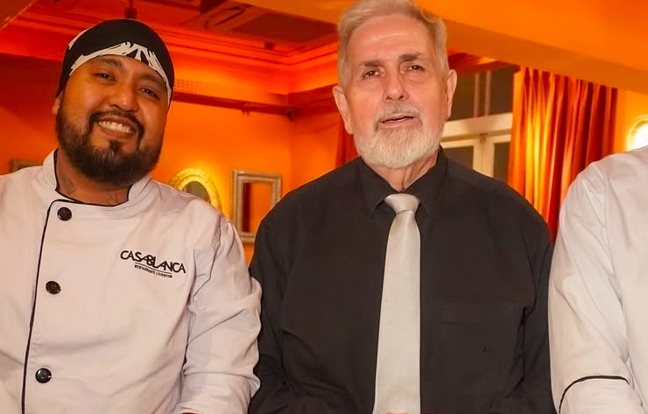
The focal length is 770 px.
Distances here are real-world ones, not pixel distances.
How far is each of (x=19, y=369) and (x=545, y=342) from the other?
3.36 feet

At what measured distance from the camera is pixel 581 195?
144 centimetres

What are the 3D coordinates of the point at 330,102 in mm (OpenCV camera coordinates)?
(85, -1164, 8726)

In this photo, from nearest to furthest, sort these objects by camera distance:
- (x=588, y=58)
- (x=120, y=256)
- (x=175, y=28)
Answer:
(x=120, y=256) → (x=588, y=58) → (x=175, y=28)

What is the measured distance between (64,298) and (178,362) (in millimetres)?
237

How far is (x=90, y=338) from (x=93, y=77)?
1.66ft

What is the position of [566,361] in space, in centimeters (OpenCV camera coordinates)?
(43, 28, 133)

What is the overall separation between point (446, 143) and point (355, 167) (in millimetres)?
5933

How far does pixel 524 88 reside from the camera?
636 centimetres

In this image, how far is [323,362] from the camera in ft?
5.17

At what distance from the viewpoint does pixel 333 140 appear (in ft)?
29.0

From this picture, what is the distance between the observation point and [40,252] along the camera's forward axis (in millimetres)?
1489

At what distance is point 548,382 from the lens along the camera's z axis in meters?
1.56

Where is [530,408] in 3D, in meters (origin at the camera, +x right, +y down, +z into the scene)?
(0.42, 0.41, 1.50)

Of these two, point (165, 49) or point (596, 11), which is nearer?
point (165, 49)

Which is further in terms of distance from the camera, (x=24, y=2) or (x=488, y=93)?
(x=488, y=93)

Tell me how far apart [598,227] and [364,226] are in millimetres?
513

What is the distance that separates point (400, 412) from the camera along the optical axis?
1523mm

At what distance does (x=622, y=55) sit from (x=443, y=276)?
358 cm

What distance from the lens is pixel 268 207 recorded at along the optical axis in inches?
361

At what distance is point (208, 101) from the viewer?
8.73m

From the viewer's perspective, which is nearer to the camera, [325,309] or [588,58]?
[325,309]

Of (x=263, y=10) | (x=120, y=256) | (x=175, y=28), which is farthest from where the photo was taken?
(x=175, y=28)
